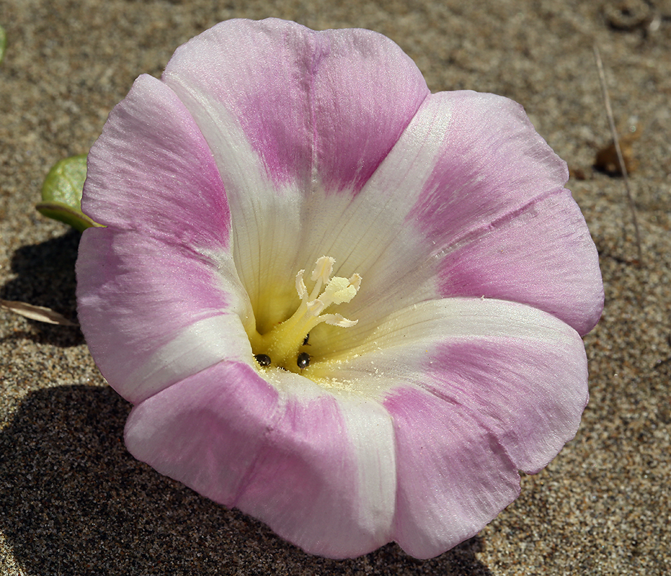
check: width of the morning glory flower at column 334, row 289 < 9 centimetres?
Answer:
yes
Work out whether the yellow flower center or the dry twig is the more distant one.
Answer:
dry twig
